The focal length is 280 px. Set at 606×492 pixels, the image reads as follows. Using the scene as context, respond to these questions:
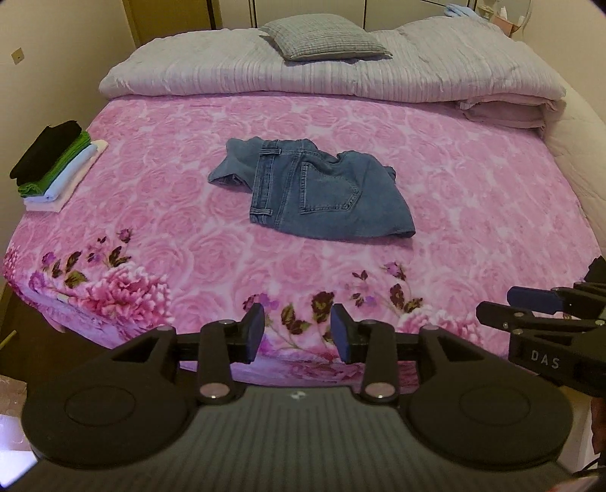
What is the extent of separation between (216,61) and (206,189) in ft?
1.92

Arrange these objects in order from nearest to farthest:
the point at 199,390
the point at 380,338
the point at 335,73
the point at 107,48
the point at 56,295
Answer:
the point at 199,390 → the point at 380,338 → the point at 56,295 → the point at 335,73 → the point at 107,48

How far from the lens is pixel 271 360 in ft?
1.59

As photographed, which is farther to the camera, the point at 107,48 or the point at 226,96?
the point at 107,48

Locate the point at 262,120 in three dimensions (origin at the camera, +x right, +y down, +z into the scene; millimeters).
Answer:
(-117, -395, 818)

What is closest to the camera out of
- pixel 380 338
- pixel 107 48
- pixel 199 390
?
pixel 199 390

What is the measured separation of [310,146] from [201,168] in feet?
0.99

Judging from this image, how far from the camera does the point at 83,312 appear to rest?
510 millimetres

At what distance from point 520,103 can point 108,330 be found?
4.926 feet

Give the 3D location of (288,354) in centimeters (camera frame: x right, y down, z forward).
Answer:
(-2.2, 18.7, 47.9)

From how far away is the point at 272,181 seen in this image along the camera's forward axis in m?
0.61

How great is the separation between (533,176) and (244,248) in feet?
3.08

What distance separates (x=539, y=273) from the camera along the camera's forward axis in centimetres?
52.1

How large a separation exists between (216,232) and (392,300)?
0.39 metres

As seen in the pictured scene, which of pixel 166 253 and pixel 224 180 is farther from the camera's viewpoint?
pixel 224 180

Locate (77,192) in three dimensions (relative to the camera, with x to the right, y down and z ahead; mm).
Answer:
(-695, -173, 676)

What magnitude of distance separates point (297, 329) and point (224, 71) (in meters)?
0.87

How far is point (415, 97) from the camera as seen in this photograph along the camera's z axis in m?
0.83

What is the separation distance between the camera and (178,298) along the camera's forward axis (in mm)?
511

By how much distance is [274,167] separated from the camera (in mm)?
611

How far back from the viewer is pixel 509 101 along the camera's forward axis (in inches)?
29.59

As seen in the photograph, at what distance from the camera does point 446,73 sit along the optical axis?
74.9 cm

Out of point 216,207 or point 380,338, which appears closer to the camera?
point 380,338
